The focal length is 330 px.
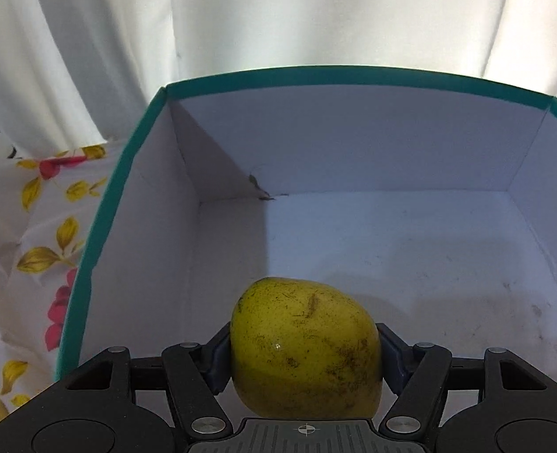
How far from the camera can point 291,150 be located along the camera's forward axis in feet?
0.741

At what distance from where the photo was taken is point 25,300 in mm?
205

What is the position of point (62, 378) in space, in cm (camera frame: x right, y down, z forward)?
(-6.2, 4.1, 7.1)

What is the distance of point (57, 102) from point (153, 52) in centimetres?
16.2

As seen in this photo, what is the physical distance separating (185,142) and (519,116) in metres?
0.244

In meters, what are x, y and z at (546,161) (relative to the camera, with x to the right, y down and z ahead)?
(0.209, -0.056, 0.195)

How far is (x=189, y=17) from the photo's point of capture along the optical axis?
0.746 ft

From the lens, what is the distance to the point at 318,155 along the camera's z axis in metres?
0.230

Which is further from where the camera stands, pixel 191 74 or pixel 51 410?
pixel 191 74

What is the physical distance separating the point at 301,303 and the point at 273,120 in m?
0.136

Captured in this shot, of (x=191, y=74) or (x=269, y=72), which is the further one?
(x=191, y=74)

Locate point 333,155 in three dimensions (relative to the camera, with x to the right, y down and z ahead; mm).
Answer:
(38, -51, 230)

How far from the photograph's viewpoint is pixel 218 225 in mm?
247

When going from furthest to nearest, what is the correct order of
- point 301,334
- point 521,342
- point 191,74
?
1. point 191,74
2. point 521,342
3. point 301,334

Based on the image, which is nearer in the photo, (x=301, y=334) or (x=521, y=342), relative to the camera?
(x=301, y=334)

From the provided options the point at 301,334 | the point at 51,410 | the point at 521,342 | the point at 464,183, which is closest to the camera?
the point at 51,410

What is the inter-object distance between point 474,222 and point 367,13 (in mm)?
204

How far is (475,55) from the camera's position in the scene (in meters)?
0.265

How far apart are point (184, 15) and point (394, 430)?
29.3 centimetres

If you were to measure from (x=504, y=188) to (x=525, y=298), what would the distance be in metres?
0.112

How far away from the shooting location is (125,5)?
212mm

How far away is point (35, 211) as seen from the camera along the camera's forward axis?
0.830ft

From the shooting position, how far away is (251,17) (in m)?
0.240
